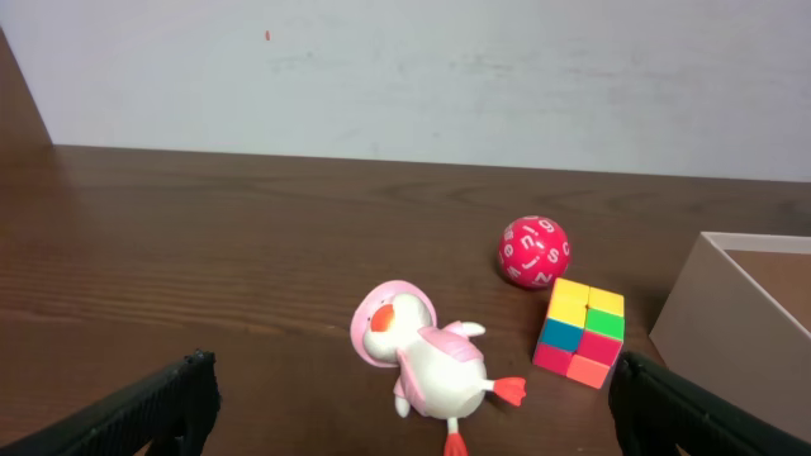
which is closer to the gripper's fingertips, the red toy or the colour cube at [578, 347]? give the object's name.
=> The colour cube
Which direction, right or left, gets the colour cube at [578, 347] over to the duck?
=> Left
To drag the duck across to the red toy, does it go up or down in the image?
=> Up
